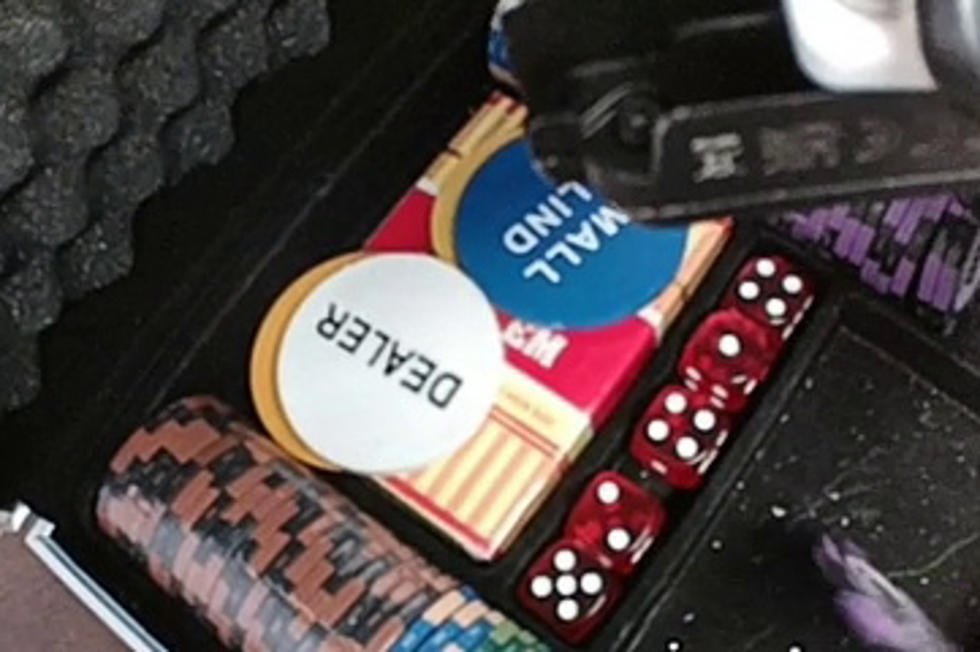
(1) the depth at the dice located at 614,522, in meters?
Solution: roughly 0.184 m
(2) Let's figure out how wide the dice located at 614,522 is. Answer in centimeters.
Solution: roughly 1.7 cm
